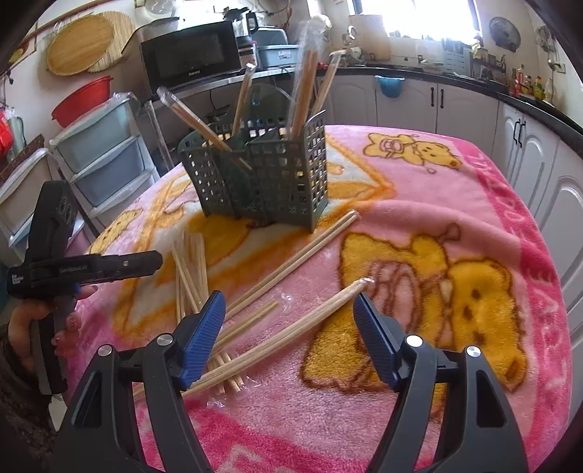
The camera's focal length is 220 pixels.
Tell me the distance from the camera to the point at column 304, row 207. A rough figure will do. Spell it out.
Two hundred forty-two millimetres
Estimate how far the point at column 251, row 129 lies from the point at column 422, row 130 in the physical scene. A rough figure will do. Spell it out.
One thousand three hundred fifty-four millimetres
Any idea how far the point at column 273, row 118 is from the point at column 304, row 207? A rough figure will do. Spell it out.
One hundred twenty-two millimetres
